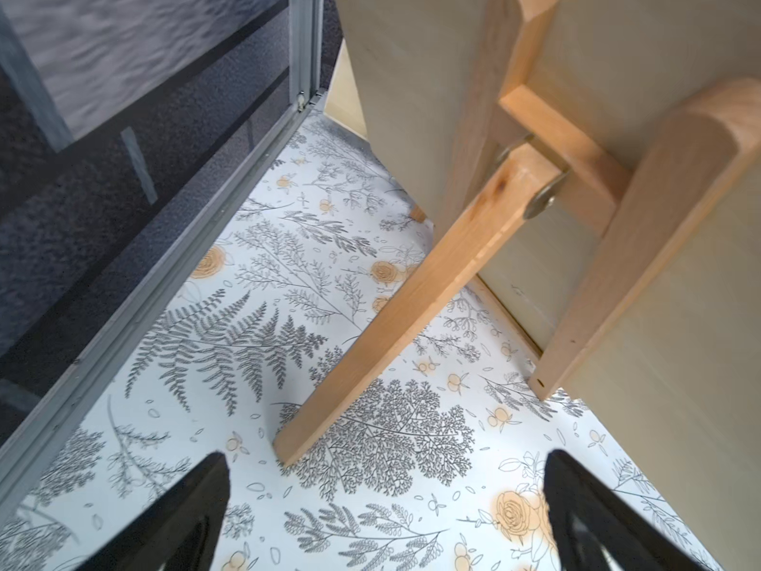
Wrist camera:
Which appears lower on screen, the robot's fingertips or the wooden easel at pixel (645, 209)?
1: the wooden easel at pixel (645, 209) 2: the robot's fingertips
2: the robot's fingertips

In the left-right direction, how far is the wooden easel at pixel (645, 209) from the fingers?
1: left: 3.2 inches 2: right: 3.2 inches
2: right: 3.2 inches

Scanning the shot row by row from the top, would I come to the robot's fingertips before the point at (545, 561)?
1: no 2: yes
2: yes

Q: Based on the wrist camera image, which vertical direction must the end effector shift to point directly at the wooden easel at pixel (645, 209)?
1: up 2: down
1: up

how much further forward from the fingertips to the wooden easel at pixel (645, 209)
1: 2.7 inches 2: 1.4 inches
2: 1.4 inches

